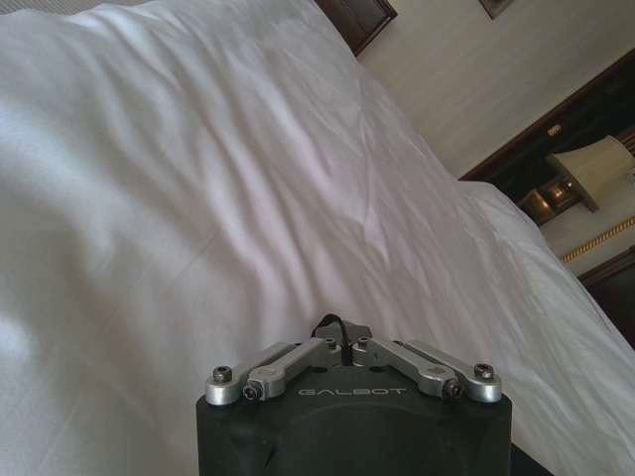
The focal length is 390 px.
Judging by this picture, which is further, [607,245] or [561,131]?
[561,131]

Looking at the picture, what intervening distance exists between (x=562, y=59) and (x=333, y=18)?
191.1 centimetres

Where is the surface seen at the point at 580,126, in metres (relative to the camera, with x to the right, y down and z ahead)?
(2.158, -0.968, 3.203)

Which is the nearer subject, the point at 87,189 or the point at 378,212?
the point at 87,189

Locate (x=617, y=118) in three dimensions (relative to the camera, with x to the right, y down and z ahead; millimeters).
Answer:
(2376, -998, 3093)

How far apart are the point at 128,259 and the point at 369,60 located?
3.364m

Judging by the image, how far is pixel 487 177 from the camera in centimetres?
352.2

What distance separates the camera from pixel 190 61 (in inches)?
12.87

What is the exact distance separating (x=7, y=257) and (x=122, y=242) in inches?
1.86

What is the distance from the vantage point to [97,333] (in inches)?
5.55

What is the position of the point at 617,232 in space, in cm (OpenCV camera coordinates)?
(168.1, -6.2, 218.7)

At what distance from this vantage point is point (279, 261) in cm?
25.0

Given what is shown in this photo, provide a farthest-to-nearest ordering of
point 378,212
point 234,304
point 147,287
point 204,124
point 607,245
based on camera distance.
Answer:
point 607,245
point 378,212
point 204,124
point 234,304
point 147,287

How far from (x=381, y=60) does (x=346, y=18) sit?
2.141ft

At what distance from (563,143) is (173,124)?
3.806 meters

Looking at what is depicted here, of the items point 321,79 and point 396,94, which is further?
point 396,94

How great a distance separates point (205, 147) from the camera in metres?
0.262

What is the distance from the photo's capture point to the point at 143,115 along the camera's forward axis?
231 mm

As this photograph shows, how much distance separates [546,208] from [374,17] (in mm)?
1656

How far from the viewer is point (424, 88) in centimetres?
325.8

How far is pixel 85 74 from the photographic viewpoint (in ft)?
0.706

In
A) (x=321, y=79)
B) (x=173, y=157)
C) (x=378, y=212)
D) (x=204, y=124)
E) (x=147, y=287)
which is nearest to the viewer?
(x=147, y=287)

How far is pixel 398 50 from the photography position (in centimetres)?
310.0
